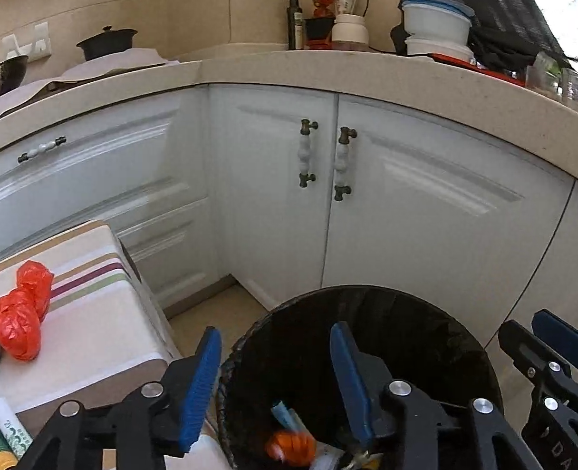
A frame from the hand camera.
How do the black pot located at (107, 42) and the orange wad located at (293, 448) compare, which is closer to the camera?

the orange wad

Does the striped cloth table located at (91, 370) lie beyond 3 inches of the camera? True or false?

true

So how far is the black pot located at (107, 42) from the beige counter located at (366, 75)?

30.4 inches

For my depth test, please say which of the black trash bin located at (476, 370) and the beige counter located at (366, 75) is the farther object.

the beige counter

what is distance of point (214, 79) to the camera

23.2 inches

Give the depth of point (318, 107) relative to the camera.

17.2 inches

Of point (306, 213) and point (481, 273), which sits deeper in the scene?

point (306, 213)

